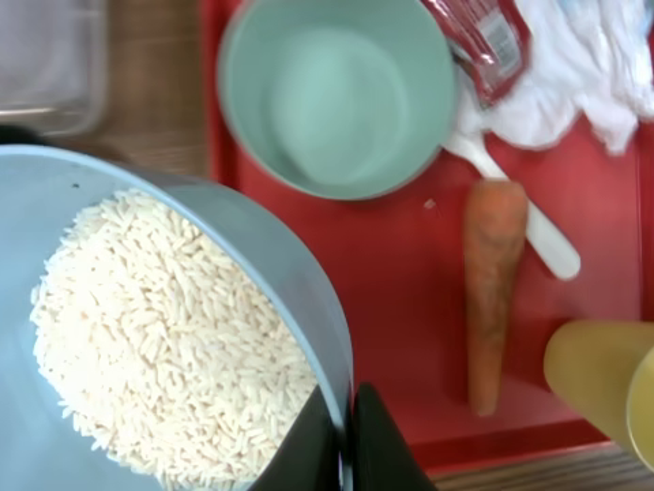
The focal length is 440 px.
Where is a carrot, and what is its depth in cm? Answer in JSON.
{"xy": [495, 216], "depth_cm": 25.1}
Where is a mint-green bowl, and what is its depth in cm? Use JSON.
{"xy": [338, 72], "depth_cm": 26.6}
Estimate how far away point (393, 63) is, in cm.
25.6
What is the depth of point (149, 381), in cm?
12.1
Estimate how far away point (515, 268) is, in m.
0.264
